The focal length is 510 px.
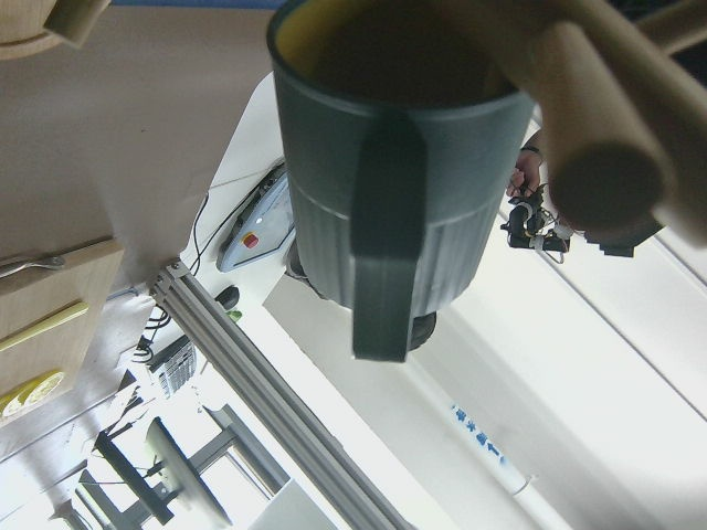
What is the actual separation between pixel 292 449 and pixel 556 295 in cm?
203.6

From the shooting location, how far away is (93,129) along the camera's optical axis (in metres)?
0.38

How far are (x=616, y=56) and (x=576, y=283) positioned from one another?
7.918 feet

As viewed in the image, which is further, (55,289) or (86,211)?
(55,289)

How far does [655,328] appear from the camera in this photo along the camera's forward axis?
2.20 m

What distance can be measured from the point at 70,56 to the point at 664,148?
1.103 feet

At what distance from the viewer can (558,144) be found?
2.80 inches

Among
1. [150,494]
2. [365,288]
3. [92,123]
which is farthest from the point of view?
[150,494]

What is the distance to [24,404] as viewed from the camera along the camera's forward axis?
2.024 ft

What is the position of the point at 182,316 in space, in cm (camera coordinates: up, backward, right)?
(-6.1, -65.2, -21.7)

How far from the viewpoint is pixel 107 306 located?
631mm

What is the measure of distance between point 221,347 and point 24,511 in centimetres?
91.6

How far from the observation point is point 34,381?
606 millimetres

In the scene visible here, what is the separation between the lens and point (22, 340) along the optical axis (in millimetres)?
500

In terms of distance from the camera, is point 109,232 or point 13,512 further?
point 13,512

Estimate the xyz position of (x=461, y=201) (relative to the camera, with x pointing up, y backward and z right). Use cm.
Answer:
(1.9, -14.6, 3.0)

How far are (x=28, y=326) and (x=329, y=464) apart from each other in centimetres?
35.3

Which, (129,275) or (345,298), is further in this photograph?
(129,275)

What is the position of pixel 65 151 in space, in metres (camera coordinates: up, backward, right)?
(0.086, -0.377, -0.212)

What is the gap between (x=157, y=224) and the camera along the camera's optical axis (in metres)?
0.56

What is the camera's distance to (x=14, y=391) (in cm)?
58.9

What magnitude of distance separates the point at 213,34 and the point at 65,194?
0.574ft

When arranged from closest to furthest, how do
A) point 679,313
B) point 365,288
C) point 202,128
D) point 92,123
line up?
point 365,288, point 92,123, point 202,128, point 679,313
